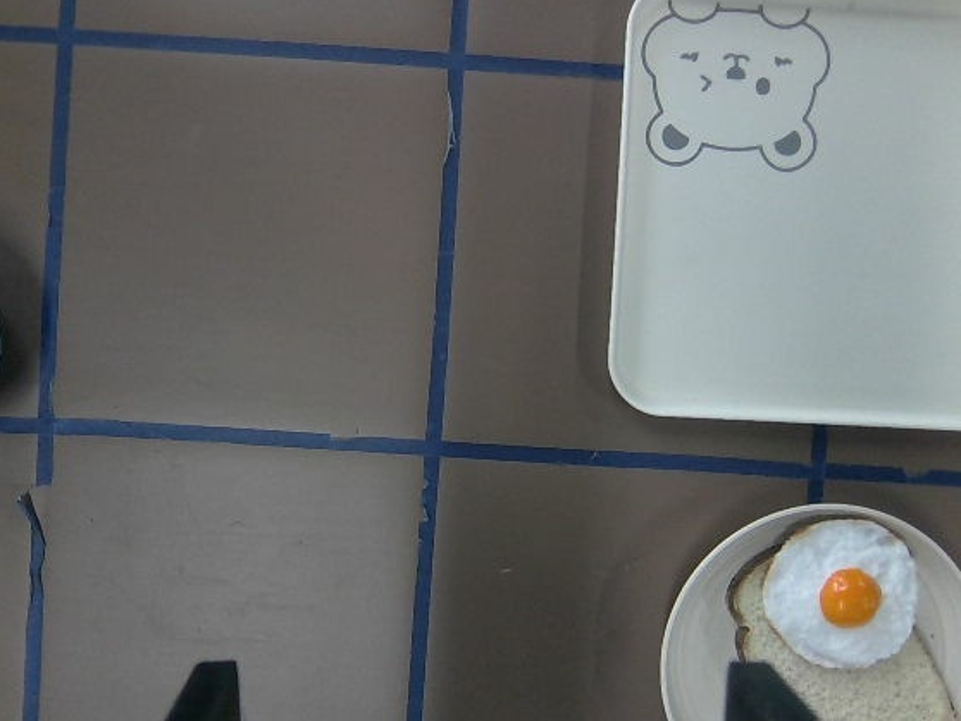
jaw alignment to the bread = right by 10.6 inches, down by 6.5 inches
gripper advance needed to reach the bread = 12.0 inches
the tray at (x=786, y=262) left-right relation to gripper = right
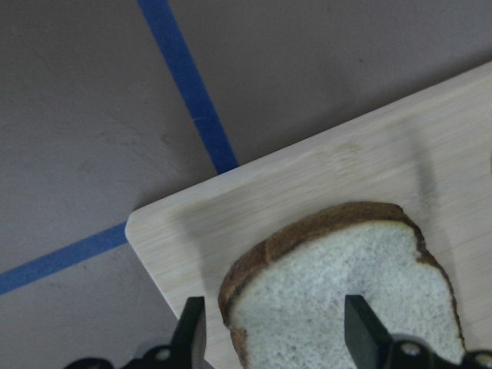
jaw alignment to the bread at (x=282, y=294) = right by 0.1 inches, up by 0.5 inches
